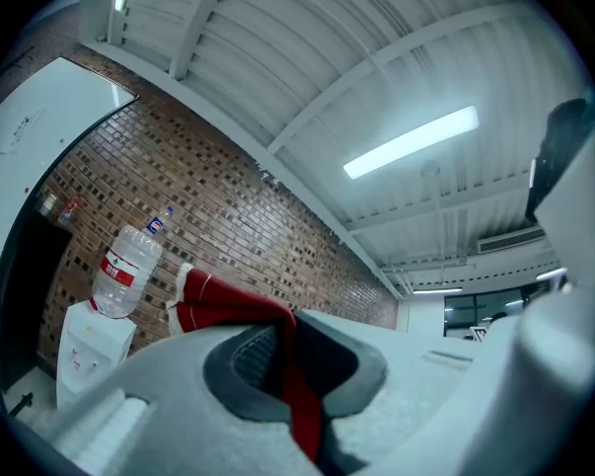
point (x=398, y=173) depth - 1.50 metres.
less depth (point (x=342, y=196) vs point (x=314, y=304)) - Point (x=314, y=304).
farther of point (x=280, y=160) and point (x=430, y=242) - Point (x=430, y=242).
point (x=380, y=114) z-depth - 1.05 metres.
